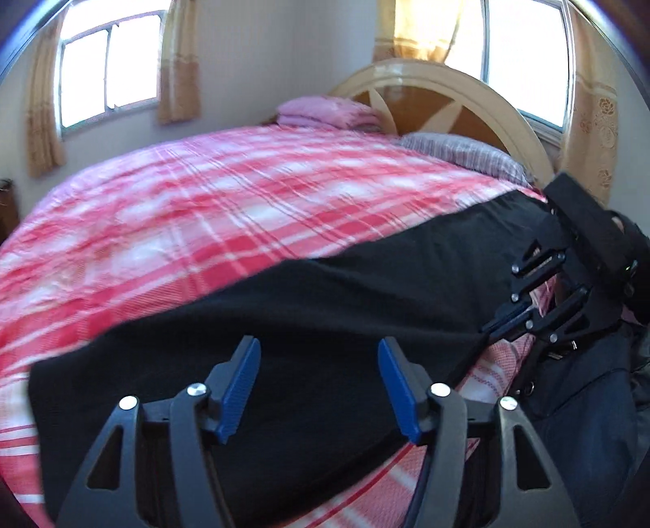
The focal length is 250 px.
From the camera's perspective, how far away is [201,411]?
64 millimetres

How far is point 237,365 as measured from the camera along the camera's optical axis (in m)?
0.088

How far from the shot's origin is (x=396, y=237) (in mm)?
254

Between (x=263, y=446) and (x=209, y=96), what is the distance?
235.3 cm

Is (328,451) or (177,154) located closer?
(328,451)

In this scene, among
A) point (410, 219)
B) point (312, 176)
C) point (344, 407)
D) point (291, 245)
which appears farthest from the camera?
point (312, 176)

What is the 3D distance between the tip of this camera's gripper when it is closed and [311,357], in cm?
2.4

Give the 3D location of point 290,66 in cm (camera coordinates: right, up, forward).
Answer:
(-26.0, 205.3, 176.2)

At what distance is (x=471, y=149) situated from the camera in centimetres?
74.1

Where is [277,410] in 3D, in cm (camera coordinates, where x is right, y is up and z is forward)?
(-2.2, -7.3, 12.1)

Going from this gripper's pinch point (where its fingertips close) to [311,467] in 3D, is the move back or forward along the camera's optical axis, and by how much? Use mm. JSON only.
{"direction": "back", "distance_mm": 31}

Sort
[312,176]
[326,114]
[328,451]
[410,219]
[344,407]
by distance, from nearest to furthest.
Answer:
[328,451], [344,407], [410,219], [312,176], [326,114]

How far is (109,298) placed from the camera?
173 millimetres

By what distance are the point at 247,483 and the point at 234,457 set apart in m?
0.016

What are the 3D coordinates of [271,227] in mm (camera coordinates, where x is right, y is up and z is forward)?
(-54, 59, 287)

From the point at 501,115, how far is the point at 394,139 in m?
0.593

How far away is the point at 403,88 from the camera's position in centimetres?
107.6

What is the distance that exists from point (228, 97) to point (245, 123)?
32.0 centimetres

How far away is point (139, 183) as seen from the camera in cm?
43.5

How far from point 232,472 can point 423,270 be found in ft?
0.735

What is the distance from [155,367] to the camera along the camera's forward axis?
120 mm

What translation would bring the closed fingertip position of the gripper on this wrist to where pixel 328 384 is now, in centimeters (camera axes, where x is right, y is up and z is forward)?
(0.7, -2.9, 0.7)

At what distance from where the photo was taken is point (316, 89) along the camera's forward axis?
166.1 cm

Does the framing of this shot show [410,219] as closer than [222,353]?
No

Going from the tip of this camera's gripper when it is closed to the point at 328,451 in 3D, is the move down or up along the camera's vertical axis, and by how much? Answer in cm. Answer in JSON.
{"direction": "down", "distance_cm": 5.7}

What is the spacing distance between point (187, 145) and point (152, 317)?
100.3 centimetres
